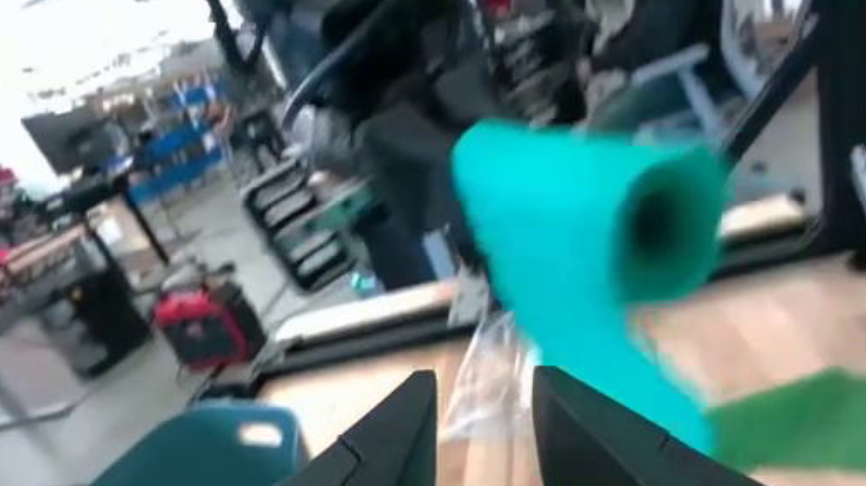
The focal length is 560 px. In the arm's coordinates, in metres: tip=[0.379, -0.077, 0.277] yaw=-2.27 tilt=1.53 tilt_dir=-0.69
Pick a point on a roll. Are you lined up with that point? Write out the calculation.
Roll: pixel (595, 206)
Where the gripper would land if lowered vertically: below the picture
Error right in the picture ≈ 0.035 m
Error up in the picture ≈ 0.036 m
Picture right, in the arm's axes = (cos(yaw), sin(yaw)) = (cos(-2.27), sin(-2.27)) = (-0.644, -0.765)
Picture up, in the arm's axes = (-sin(yaw), cos(yaw)) = (0.765, -0.644)
Move = error right · picture right + error up · picture up = 0.035 · (-0.644, -0.765) + 0.036 · (0.765, -0.644) = (0.005, -0.050) m
Target = tip + move = (0.379, -0.077) + (0.005, -0.050) = (0.384, -0.127) m
Length of the move = √(0.005² + (-0.050)²) = 0.050 m
Lined up (within 0.02 m)? 0.050 ≥ 0.02, so no
